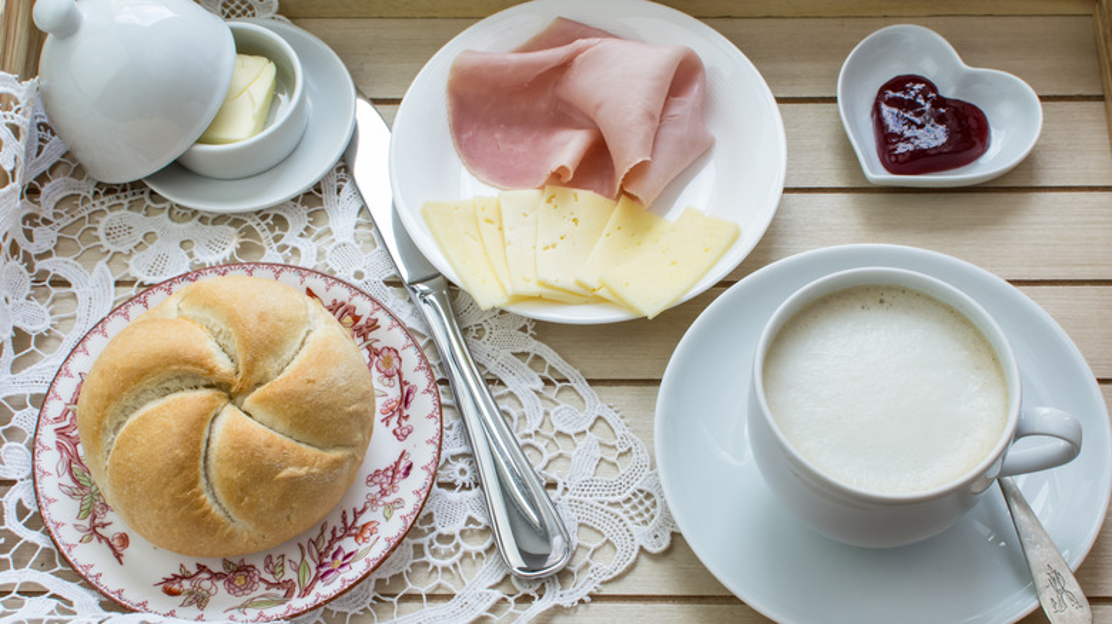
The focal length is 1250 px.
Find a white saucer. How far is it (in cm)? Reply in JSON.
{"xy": [302, 158], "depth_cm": 57.1}
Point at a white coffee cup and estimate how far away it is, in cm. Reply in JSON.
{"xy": [880, 499], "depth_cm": 39.3}
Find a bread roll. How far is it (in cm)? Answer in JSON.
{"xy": [225, 416], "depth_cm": 46.0}
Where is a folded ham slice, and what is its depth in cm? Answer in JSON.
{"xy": [579, 113], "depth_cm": 57.2}
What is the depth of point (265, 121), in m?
0.565
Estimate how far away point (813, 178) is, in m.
0.567
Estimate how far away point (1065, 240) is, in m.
0.546
